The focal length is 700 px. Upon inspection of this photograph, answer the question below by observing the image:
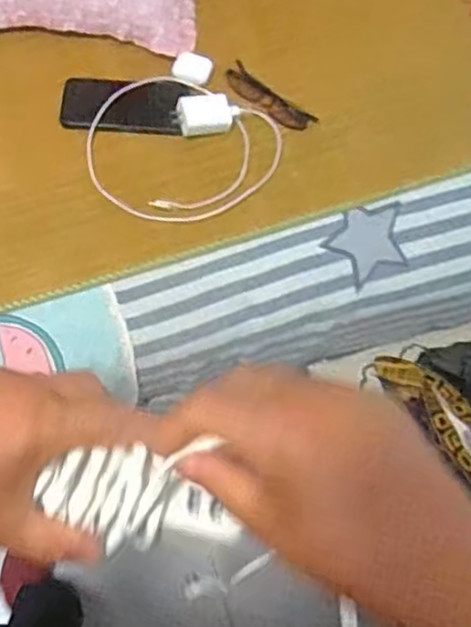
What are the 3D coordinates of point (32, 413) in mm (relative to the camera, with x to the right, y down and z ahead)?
(-89, 44, 293)

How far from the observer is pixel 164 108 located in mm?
901

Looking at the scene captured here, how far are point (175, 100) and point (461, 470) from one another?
0.56 m

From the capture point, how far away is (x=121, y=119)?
0.89 meters

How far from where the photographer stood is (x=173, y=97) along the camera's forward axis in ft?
2.97

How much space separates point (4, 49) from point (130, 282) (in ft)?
1.30

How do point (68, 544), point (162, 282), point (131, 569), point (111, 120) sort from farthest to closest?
point (131, 569), point (111, 120), point (162, 282), point (68, 544)

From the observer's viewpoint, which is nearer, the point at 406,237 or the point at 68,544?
the point at 68,544

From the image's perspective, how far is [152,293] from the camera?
80.7cm

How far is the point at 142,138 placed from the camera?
0.89 metres

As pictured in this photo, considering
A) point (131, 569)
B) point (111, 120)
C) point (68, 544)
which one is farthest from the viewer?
point (131, 569)

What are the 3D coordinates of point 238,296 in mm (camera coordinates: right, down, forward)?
(1, -19, 826)

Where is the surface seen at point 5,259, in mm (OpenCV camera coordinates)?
(-275, -64, 805)

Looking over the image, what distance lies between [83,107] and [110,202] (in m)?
0.14

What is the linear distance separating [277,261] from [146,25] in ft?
1.23

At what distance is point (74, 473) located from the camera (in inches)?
12.41

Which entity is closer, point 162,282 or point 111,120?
point 162,282

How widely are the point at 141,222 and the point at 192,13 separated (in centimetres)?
33.2

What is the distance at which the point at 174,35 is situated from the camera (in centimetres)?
95.3

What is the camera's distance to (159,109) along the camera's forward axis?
901 mm

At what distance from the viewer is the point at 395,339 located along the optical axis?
3.196ft

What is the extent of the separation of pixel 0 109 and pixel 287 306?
17.53 inches

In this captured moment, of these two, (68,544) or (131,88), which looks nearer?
(68,544)
